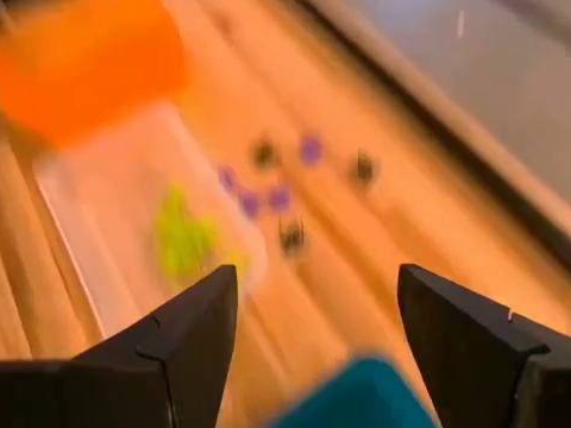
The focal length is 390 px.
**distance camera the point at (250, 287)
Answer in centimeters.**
~33.1 cm

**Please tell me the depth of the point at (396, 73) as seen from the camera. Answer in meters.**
~0.401 m

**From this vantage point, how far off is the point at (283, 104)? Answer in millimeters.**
~410 mm

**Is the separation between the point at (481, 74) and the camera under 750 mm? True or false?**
true

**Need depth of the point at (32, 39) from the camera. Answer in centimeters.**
~44.7 cm

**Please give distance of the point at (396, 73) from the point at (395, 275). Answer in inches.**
~8.4 in

